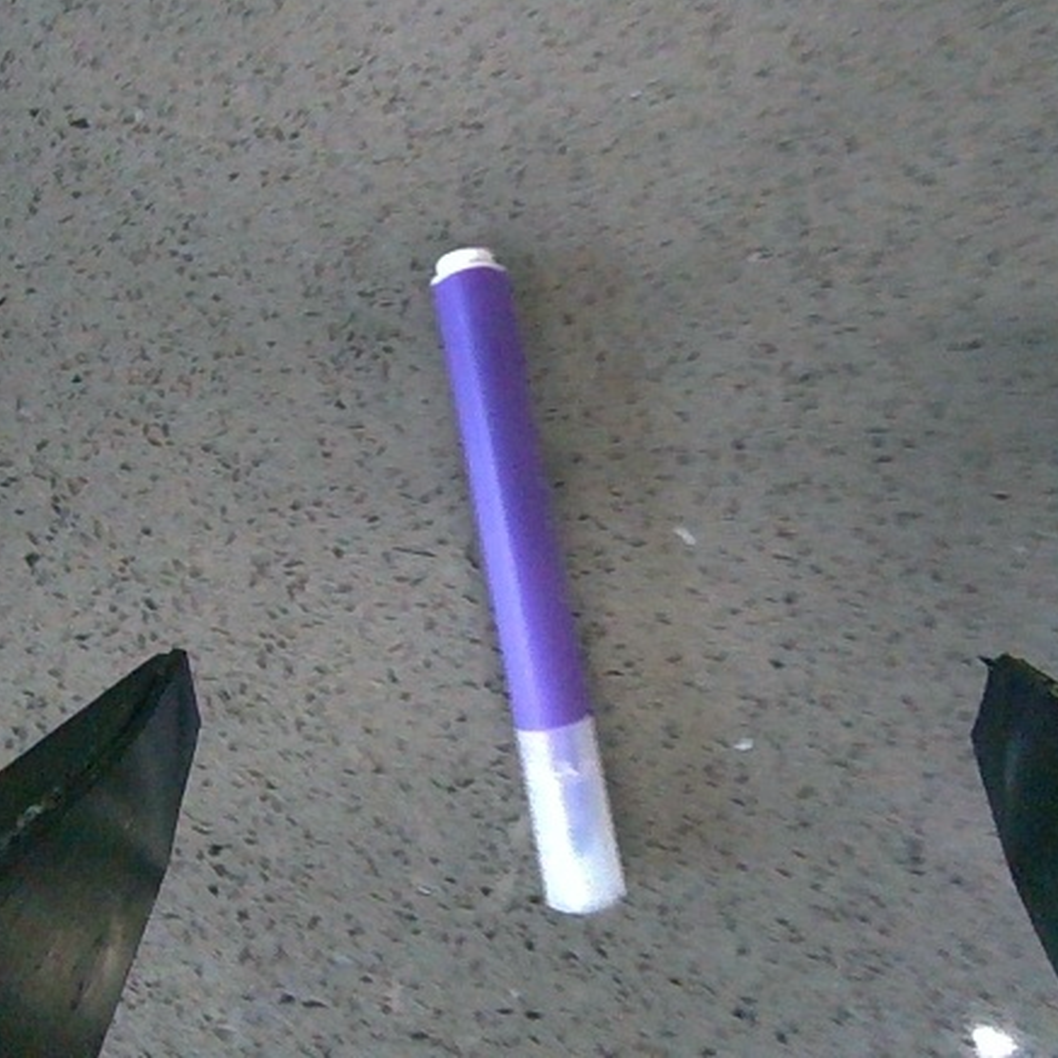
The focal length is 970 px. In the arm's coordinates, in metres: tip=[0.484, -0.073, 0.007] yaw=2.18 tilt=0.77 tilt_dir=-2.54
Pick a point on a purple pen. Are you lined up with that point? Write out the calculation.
Purple pen: pixel (521, 555)
Spot straight below the gripper: (522, 709)
Gap right in the image: about -0.001 m
Gap up in the image: about 0.029 m
Image right, in the arm's axes = (cos(yaw), sin(yaw)) = (cos(2.18), sin(2.18)) = (-0.572, 0.820)
Image up, in the arm's axes = (-sin(yaw), cos(yaw)) = (-0.820, -0.572)
Move = gap right * image right + gap up * image up = -0.001 * (-0.572, 0.820) + 0.029 * (-0.820, -0.572) = (-0.023, -0.017) m
Target = tip + move = (0.484, -0.073) + (-0.023, -0.017) = (0.461, -0.090) m
Length of the move = sqrt((-0.023)^2 + (-0.017)^2) = 0.029 m
Lined up (within 0.02 m)? 0.029 >= 0.02, so no
